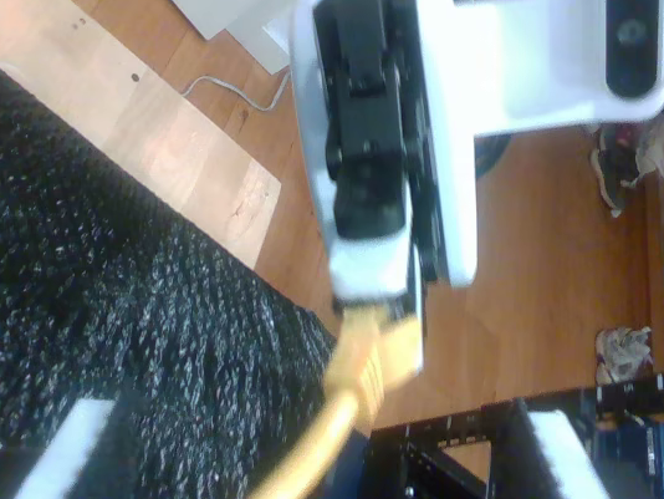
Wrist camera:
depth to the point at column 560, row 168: 306.6 centimetres
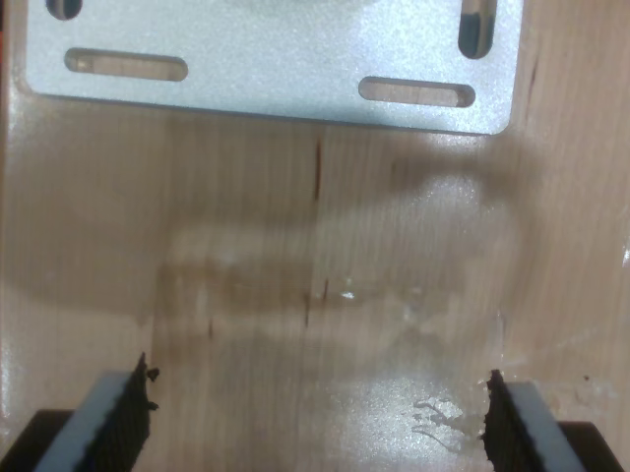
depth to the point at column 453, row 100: 16.5 centimetres
